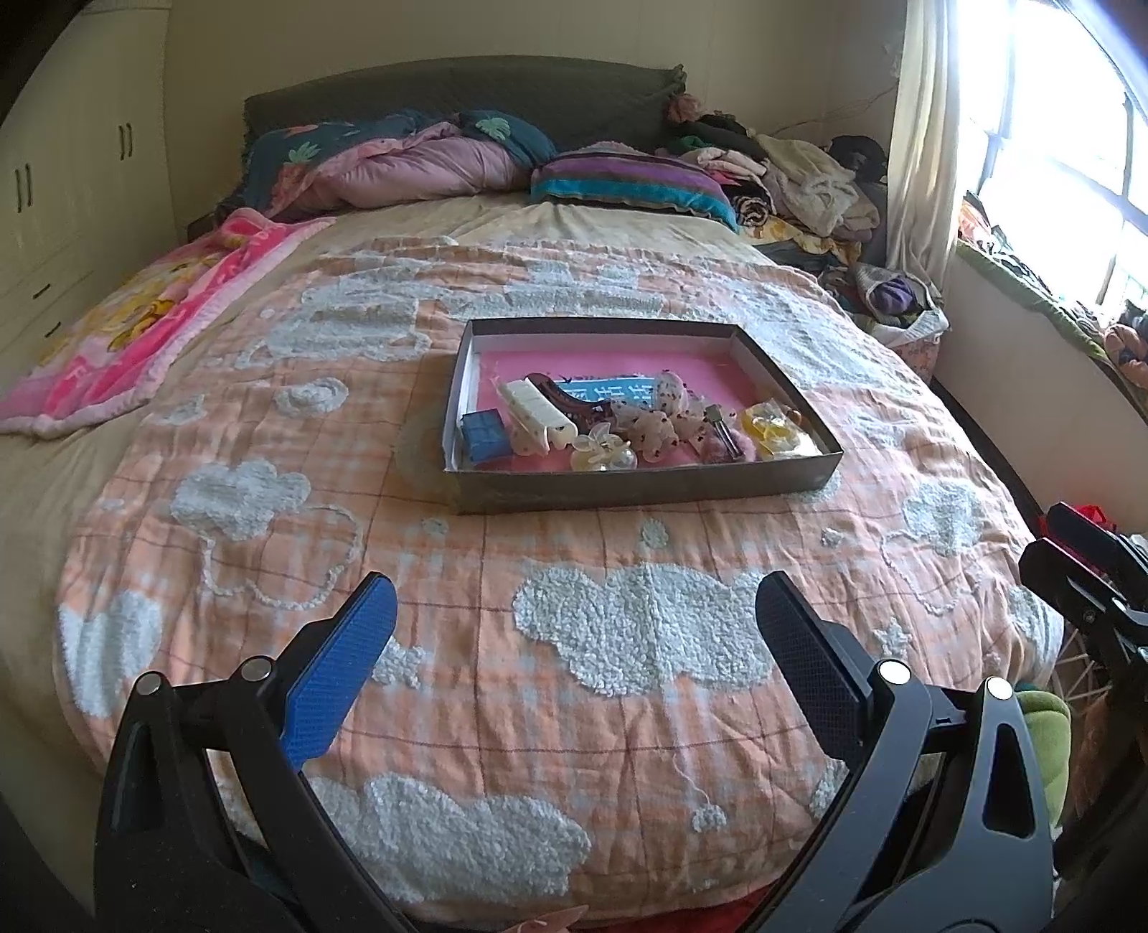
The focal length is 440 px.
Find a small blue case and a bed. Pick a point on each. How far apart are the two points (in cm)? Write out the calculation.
Small blue case: at (483, 431), depth ≈ 31.5 cm
Bed: at (216, 431), depth ≈ 32.7 cm
Offset in the image plane ≈ 28.3 cm
Depth offset = 32.7 - 31.5 = 1.2 cm
Total distance = √(offset in the image plane² + depth offset²) = √(28.3² + 1.2²) = 28.3 cm
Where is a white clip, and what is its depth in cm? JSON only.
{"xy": [539, 417], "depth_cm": 31.0}
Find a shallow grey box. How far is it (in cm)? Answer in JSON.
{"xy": [646, 489], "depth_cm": 29.1}
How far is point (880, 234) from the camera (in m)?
1.376
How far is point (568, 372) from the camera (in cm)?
42.8
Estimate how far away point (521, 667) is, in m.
0.220
